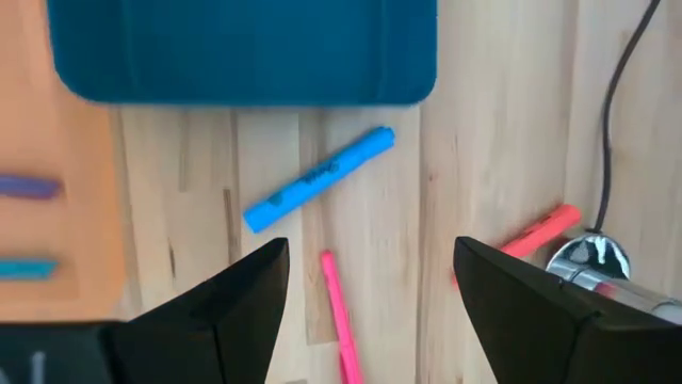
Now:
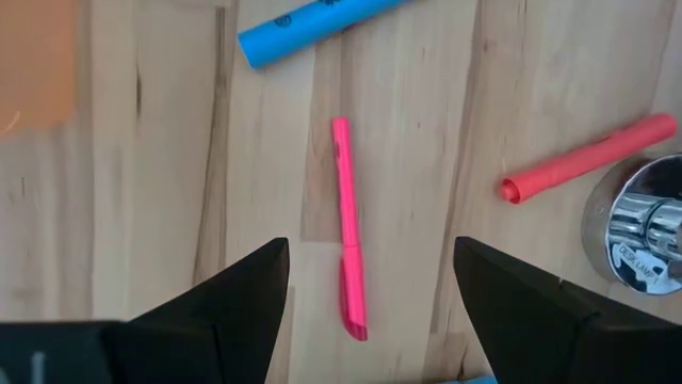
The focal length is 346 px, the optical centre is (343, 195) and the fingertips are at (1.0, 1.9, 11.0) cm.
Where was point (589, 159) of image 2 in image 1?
[519, 249]
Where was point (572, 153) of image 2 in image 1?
[506, 246]
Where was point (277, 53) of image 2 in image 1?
[273, 222]
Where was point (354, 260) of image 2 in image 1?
[350, 354]
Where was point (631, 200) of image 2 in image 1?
[559, 265]
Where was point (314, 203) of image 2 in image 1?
[314, 316]
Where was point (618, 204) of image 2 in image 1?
[550, 269]
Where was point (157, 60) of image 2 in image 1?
[183, 234]
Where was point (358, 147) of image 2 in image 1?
[342, 268]
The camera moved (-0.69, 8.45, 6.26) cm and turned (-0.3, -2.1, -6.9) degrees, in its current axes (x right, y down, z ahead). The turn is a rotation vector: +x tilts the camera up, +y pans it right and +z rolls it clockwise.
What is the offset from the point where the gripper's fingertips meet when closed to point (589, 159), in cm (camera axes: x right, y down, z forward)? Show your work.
Match in image 1: (519, 249)
Lens distortion: small
With the camera's turn undone = (519, 249) rotated by (0.3, 2.1, 6.9) degrees = (527, 270)
Disparity in y = 270 - 159 = 111 px
Pixels from centre = 270 - 195 = 75 px
Depth = (focal length × move down - pixels from centre × move ahead) / disparity = (346 × 8.45 - 75 × 6.26) / 111 = (2923.7 - 469.5) / 111 = 2454.2 / 111 = 22.1 cm
Right of the camera ≈ 15.9 cm
Down from the camera ≈ -2.3 cm
Offset = (right, down, depth) - fingertips = (15.9, -2.3, 22.1) - (1.0, 1.9, 11.0) = (14.9, -4.2, 11.1) cm
Between the fingers? no
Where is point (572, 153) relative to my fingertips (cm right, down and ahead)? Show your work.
Match in image 1: (506, 246)
Lens distortion: small
With the camera's turn undone = (506, 246) rotated by (0.3, 2.1, 6.9) degrees = (514, 265)
Disparity in y = 265 - 153 = 112 px
Pixels from centre = 265 - 195 = 70 px
Depth = (focal length × move down - pixels from centre × move ahead) / disparity = (346 × 8.45 - 70 × 6.26) / 112 = (2923.7 - 438.2) / 112 = 2485.5 / 112 = 22.2 cm
Right of the camera ≈ 14.9 cm
Down from the camera ≈ -2.7 cm
Offset = (right, down, depth) - fingertips = (14.9, -2.7, 22.2) - (1.0, 1.9, 11.0) = (13.9, -4.6, 11.2) cm
Between the fingers? no
